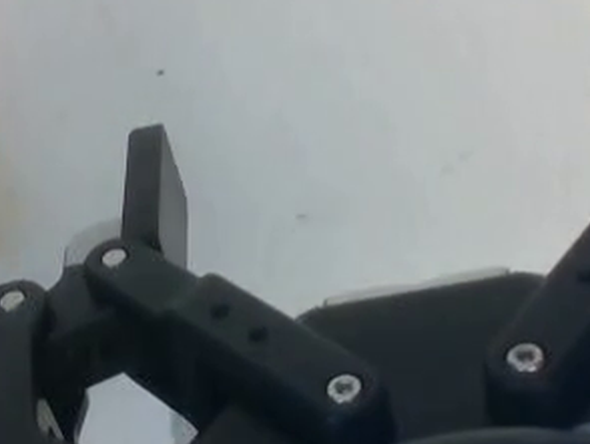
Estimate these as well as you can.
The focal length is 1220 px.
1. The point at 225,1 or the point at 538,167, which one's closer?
point at 225,1
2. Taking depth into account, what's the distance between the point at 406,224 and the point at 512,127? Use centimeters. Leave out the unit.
6.6
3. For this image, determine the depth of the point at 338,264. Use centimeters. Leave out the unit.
57.8
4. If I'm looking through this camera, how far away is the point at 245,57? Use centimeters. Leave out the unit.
50.2
